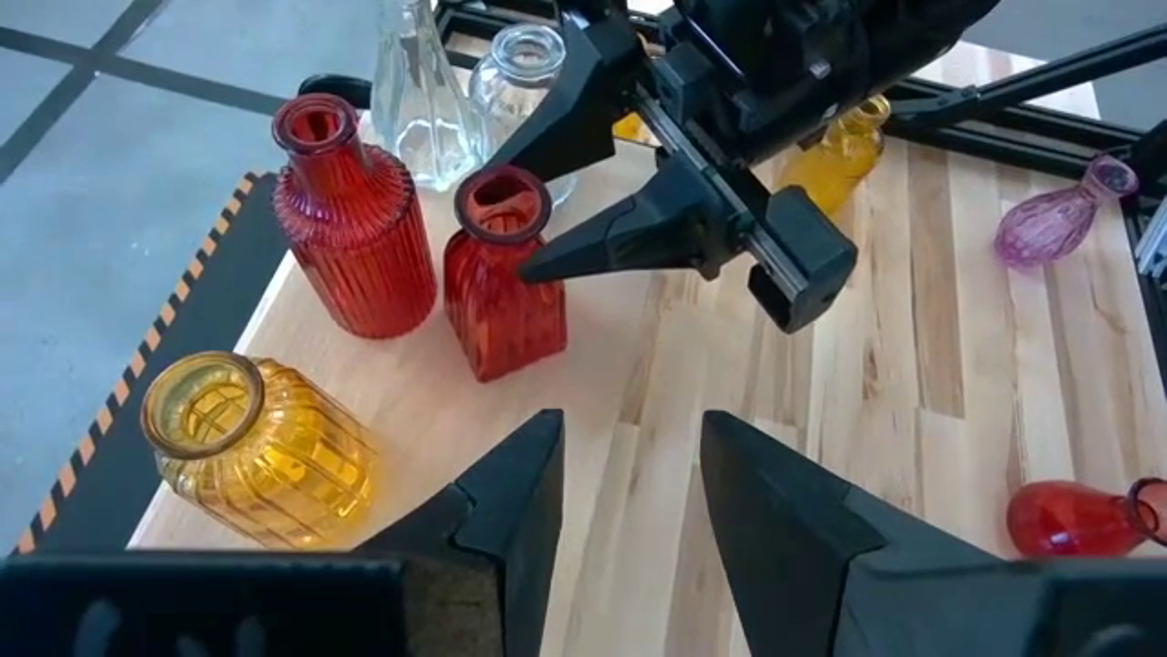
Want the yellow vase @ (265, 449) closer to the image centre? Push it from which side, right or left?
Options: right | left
left
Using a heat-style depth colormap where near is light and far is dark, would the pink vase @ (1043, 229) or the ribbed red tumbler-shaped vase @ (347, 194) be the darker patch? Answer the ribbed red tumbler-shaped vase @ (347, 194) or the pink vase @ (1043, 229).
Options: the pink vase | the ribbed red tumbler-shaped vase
the pink vase
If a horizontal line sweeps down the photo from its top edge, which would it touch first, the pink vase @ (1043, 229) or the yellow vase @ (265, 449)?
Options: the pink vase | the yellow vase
the pink vase
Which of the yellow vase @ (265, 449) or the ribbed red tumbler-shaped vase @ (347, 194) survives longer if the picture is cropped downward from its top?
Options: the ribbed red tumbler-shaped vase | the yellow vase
the yellow vase
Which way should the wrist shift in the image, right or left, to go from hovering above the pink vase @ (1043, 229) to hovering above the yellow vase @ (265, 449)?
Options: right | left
left
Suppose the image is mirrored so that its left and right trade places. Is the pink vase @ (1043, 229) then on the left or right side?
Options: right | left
left
